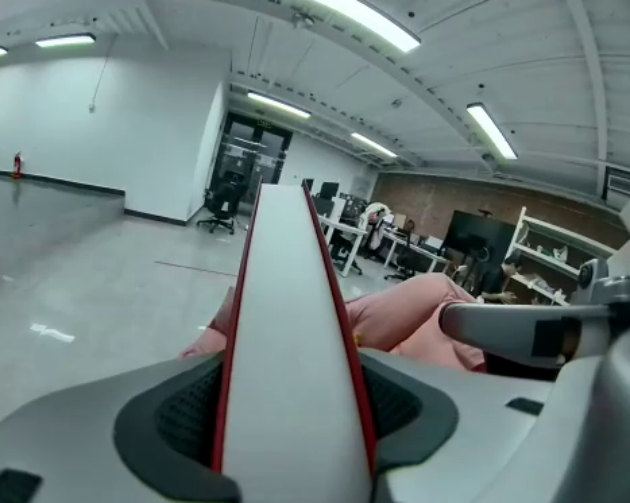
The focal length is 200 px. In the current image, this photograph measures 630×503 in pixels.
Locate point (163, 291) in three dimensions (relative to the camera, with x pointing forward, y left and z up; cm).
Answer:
(125.1, 111.8, -30.9)

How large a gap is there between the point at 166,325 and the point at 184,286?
0.48m

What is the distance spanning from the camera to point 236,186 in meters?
2.76

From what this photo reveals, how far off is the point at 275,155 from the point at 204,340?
5.26 m

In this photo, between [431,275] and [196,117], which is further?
[196,117]

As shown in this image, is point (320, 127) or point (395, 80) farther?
point (320, 127)

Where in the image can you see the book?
(294, 312)

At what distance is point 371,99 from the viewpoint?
9.430 feet

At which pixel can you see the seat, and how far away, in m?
(416, 306), 0.518 m

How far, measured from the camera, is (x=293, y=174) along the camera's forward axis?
497.8 centimetres

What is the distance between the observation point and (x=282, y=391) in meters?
0.07

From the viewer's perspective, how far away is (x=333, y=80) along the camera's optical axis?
2623mm

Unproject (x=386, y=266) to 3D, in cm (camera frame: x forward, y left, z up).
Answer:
(456.5, -162.6, -33.4)

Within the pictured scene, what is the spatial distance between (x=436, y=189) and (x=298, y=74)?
3.80m

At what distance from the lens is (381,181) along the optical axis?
5.99 meters

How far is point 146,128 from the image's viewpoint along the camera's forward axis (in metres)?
2.03

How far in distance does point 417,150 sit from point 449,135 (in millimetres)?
1140

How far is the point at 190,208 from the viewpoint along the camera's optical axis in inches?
112.37

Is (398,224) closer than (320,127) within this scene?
No
